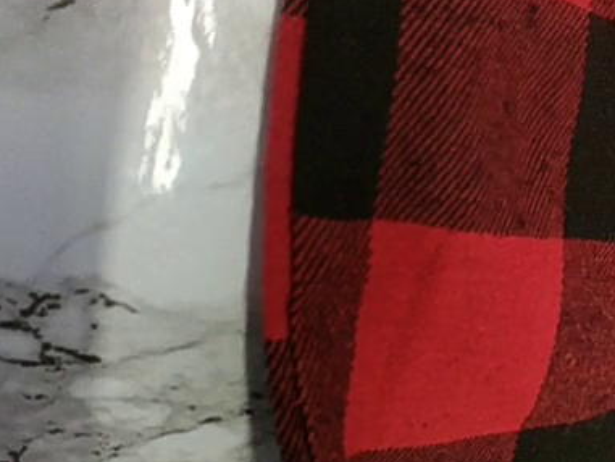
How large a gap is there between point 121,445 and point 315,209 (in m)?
0.040

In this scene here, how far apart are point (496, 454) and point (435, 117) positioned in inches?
2.50

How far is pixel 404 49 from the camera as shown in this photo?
65 mm

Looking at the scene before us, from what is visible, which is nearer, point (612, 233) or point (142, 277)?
point (142, 277)

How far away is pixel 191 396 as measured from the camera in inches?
2.70

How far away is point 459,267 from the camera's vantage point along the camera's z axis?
0.250 ft

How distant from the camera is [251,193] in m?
0.066

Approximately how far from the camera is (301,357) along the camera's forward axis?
0.070m

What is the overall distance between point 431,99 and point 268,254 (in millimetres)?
29

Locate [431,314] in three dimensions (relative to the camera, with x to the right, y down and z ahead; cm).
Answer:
(1.8, 1.2, 7.7)

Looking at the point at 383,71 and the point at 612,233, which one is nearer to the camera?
the point at 383,71

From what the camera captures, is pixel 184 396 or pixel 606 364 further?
pixel 606 364

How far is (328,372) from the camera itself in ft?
0.237

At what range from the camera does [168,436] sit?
0.225 feet

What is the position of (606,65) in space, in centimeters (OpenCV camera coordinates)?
(5.0, -3.0, 8.1)

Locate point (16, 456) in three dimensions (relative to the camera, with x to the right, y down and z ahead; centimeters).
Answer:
(-3.9, 2.8, 6.0)

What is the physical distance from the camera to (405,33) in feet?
0.212

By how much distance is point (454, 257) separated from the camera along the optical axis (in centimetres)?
7.5

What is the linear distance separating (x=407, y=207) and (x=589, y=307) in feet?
0.154
